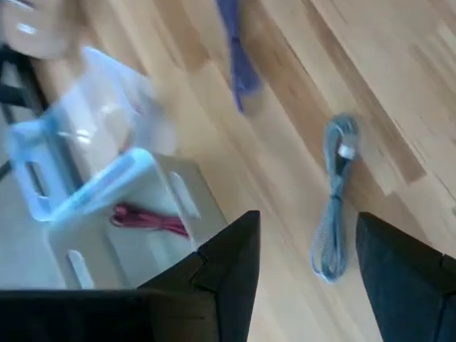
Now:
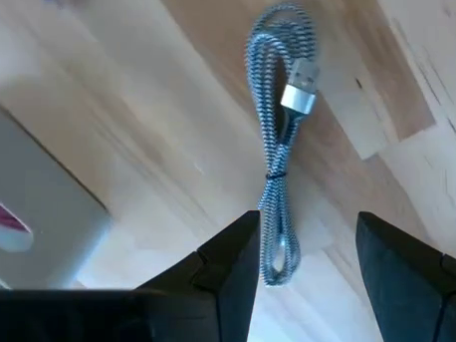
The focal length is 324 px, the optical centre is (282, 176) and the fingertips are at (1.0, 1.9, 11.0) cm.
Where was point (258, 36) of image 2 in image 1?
[329, 125]
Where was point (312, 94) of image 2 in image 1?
[355, 151]
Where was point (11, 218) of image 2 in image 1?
[180, 228]
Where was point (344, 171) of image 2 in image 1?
[375, 203]
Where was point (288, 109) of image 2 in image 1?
[341, 157]
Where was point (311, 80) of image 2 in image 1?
[354, 143]
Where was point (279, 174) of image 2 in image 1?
[336, 196]
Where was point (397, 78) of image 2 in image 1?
[401, 150]
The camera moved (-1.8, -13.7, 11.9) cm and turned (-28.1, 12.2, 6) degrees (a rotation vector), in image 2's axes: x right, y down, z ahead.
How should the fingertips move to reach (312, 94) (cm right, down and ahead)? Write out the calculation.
Match in image 1: (355, 151)
Lens distortion: small
Without the rotation = (355, 151) rotated by (28.1, -12.2, -6) degrees = (277, -33)
Disparity in y = -33 - 94 = -127 px
Pixels from centre = -33 - 176 = -209 px
Depth = (focal length * move down - pixels from centre * move ahead) / disparity = (324 * (-13.7) - (-209) * 11.9) / (-127) = (-4438.8 - (-2487.1)) / (-127) = -1951.7 / (-127) = 15.4 cm
Right of the camera = (x - centre x) * depth / focal length = (312 - 282) * 15.4 / 324 = 1.4 cm
Down from the camera = (y - centre y) * depth / focal length = (94 - 176) * 15.4 / 324 = -3.9 cm
Offset = (right, down, depth) - fingertips = (1.4, -3.9, 15.4) - (1.0, 1.9, 11.0) = (0.4, -5.8, 4.4) cm
Would closing now pinch that exact spot? no
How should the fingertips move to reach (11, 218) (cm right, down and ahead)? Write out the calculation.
Match in image 1: (180, 228)
Lens distortion: small
Without the rotation = (180, 228) rotated by (28.1, -12.2, -6) degrees = (89, 78)
Disparity in y = 78 - 218 = -140 px
Pixels from centre = 78 - 176 = -98 px
Depth = (focal length * move down - pixels from centre * move ahead) / disparity = (324 * (-13.7) - (-98) * 11.9) / (-140) = (-4438.8 - (-1166.2)) / (-140) = -3272.6 / (-140) = 23.4 cm
Right of the camera: about -19.9 cm
Down from the camera: about 3.1 cm
Offset = (right, down, depth) - fingertips = (-19.9, 3.1, 23.4) - (1.0, 1.9, 11.0) = (-20.9, 1.2, 12.4) cm
Would closing now pinch that exact spot? no
